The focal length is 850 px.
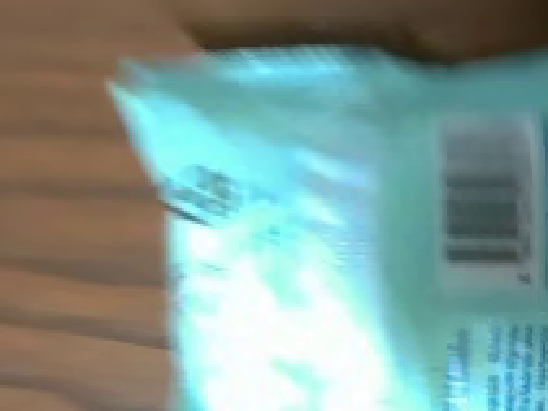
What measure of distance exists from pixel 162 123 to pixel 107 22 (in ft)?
0.12

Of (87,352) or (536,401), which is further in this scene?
(87,352)

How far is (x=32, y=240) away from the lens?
0.18 metres

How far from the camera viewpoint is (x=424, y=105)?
134mm

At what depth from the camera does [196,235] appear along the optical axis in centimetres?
14.5

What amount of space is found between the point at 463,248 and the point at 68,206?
8.7 cm

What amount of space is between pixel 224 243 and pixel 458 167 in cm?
4.1

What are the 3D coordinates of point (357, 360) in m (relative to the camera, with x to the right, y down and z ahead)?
(0.013, 0.024, 0.131)

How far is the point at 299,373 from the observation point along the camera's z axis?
0.14 m

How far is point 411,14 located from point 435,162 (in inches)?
1.58

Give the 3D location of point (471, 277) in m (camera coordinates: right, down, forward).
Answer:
(0.030, 0.011, 0.125)

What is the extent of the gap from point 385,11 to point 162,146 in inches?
1.91

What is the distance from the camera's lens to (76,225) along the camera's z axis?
17.7 cm

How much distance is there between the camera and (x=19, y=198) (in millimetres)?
180

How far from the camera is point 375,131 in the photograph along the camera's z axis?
13.3 centimetres

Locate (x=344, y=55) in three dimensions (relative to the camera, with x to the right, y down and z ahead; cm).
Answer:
(1.3, -2.7, 15.1)

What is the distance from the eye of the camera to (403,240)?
12.7 centimetres

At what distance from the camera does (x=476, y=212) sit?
0.411 ft

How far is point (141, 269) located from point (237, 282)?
0.121 feet
